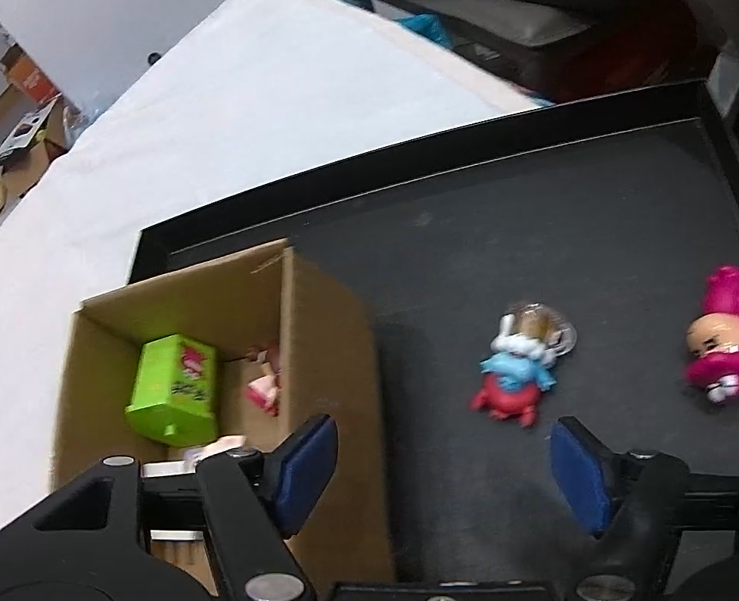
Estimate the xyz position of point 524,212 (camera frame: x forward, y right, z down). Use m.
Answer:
(0.308, 0.087, -0.050)

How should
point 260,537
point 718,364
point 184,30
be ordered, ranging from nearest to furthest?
1. point 260,537
2. point 718,364
3. point 184,30

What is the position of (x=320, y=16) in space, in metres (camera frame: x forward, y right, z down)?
(0.506, -0.055, -0.278)

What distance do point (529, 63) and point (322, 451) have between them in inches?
16.39

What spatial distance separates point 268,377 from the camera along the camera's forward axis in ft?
0.95

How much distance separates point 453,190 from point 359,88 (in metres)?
0.15

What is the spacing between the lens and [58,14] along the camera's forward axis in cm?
116.8

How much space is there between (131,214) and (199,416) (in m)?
0.27

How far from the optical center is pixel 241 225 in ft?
1.28

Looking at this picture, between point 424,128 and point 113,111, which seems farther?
point 113,111

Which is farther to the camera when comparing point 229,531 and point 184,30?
point 184,30

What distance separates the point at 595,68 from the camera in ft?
1.61

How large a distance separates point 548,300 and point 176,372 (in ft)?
0.67

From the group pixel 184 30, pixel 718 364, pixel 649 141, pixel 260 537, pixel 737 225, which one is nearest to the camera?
pixel 260 537

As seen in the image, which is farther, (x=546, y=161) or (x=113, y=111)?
(x=113, y=111)

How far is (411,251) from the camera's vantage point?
1.076ft

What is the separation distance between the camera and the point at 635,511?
0.07m

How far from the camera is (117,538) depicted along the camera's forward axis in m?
0.07

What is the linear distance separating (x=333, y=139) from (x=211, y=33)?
30.2 cm

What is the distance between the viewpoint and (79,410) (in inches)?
10.74

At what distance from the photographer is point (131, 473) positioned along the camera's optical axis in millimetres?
85

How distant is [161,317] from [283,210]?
12.1cm

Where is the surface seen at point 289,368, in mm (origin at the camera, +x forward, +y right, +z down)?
(214, -31, 26)
